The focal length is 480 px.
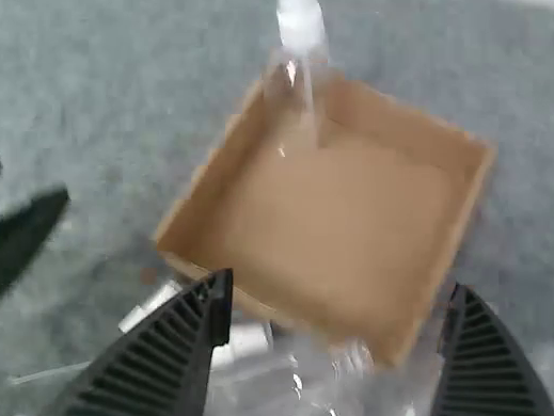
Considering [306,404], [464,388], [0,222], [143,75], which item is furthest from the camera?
[143,75]

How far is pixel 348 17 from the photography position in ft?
1.656

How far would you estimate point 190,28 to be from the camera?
490 millimetres

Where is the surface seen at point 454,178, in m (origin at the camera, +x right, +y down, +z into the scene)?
(0.150, -0.025, 0.405)

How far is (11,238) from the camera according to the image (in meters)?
0.229

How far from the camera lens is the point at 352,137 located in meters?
0.423

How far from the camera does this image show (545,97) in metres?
0.467

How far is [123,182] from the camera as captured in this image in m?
0.407

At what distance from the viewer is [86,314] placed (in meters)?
0.360

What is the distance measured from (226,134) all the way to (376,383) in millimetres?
207

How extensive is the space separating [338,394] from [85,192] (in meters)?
0.255

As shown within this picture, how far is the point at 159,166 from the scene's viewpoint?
16.35 inches

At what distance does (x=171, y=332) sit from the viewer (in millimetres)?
105

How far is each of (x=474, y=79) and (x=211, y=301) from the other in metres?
0.443

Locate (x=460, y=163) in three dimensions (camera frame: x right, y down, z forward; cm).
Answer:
(15.0, -3.6, 39.2)

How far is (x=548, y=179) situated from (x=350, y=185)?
178 millimetres

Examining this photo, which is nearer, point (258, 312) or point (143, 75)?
point (258, 312)

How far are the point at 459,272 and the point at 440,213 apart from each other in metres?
0.050

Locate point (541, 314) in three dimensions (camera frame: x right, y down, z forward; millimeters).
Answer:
(205, 82, 372)

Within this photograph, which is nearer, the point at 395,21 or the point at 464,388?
the point at 464,388

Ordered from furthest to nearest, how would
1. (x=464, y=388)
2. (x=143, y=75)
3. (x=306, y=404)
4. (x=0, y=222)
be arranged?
(x=143, y=75) → (x=306, y=404) → (x=0, y=222) → (x=464, y=388)

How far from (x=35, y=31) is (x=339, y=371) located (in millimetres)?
432

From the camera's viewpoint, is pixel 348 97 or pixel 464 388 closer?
pixel 464 388
